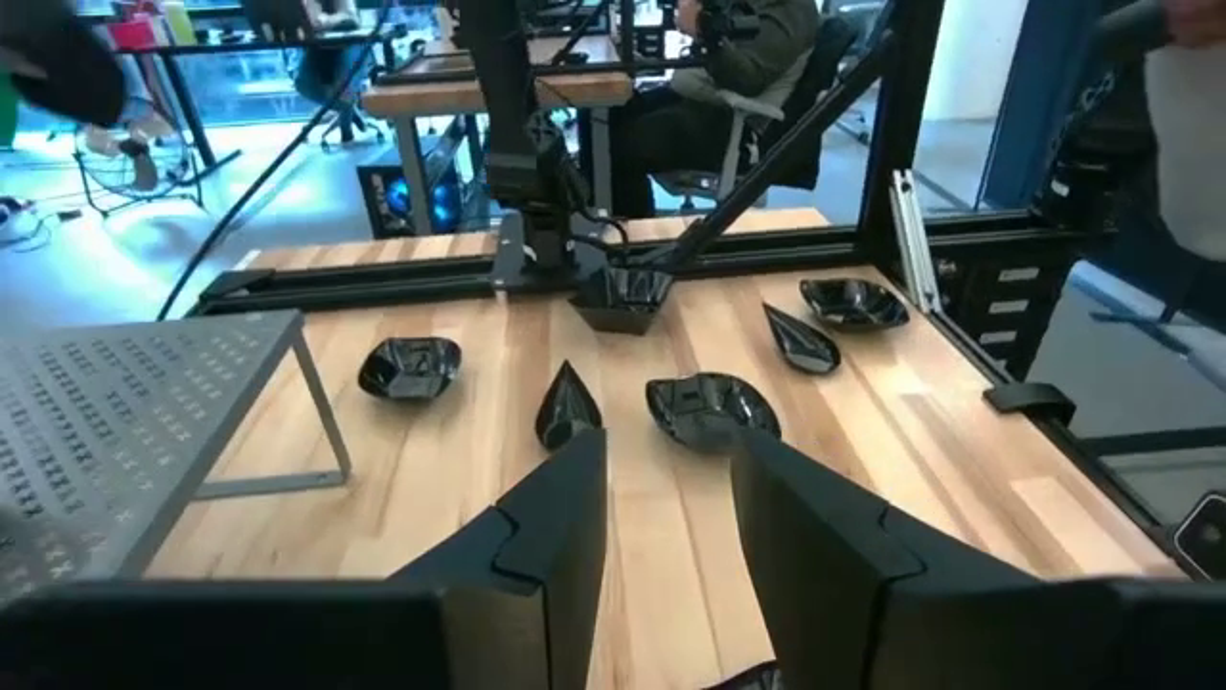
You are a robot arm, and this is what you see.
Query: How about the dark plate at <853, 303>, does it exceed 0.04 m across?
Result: Yes.
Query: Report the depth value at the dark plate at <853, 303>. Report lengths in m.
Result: It's roughly 0.587 m from the lens.
